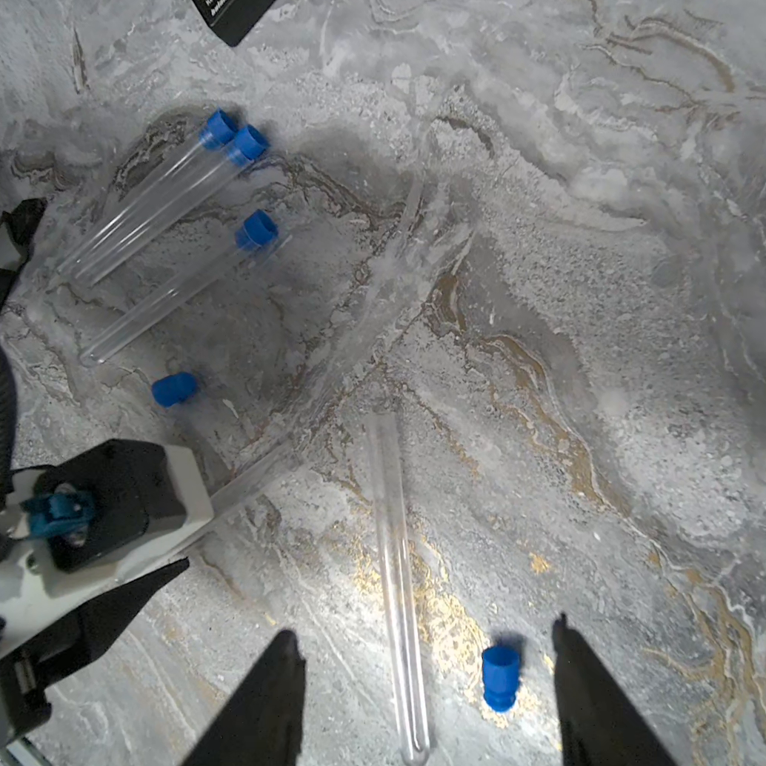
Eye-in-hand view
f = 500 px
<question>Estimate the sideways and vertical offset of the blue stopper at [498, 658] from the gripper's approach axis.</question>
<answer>right: 26mm and down: 106mm</answer>
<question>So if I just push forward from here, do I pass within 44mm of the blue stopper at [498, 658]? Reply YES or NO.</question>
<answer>NO</answer>
